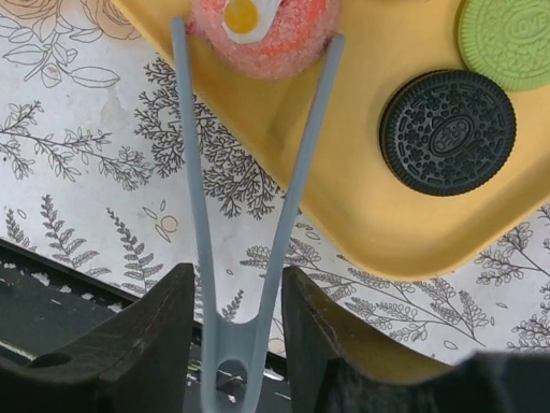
Tell me the move, in the camera's own directions (left/right, up/down, forward/back), that brings the yellow tray seen at (404, 232) to where the black cookie seen at (448, 119) is.
A: right: 0.7 centimetres, up: 4.1 centimetres and back: 2.4 centimetres
B: right: 0.7 centimetres, down: 4.1 centimetres and back: 2.4 centimetres
A
Toward which side of the frame must the black cookie be moved to get to the pink sugared doughnut? Pick left or right.
A: right
B: left
B
Would the black cookie be too wide for fingers opened to 10 centimetres?
A: No
B: Yes
A
